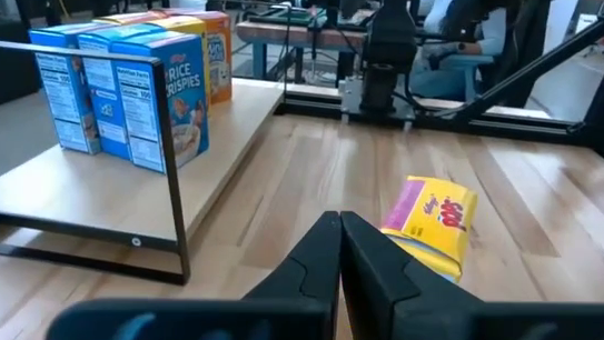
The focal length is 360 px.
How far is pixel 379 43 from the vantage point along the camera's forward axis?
54.8cm

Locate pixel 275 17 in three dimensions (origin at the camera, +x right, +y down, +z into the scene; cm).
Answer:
(-12.6, -72.3, 169.7)

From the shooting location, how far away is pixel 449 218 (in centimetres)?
17.7

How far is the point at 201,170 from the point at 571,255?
37.6 cm

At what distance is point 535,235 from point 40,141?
8.542 feet

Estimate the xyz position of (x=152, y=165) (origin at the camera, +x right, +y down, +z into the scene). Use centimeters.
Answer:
(-14.4, -0.5, 35.2)

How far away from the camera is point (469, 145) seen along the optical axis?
56.8cm

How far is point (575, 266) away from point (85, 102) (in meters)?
0.498

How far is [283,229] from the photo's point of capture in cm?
36.0

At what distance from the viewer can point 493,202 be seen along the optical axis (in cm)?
42.3

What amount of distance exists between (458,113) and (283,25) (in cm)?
122.3

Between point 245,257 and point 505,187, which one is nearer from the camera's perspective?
point 245,257

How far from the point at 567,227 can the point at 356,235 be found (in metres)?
0.414

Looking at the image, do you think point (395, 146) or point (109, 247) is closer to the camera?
point (109, 247)

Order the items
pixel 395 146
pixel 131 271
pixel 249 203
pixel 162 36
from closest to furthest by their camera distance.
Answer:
pixel 131 271
pixel 162 36
pixel 249 203
pixel 395 146

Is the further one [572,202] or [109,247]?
[572,202]

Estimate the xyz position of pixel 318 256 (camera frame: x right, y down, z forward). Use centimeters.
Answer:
(0.3, 1.8, 7.4)

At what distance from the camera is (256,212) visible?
1.253 ft

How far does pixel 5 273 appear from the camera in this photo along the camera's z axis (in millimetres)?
291

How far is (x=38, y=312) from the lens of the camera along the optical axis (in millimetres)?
261

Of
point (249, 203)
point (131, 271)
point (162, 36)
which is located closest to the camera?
point (131, 271)

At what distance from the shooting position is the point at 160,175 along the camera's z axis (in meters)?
0.353

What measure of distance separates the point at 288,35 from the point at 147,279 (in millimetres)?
1458
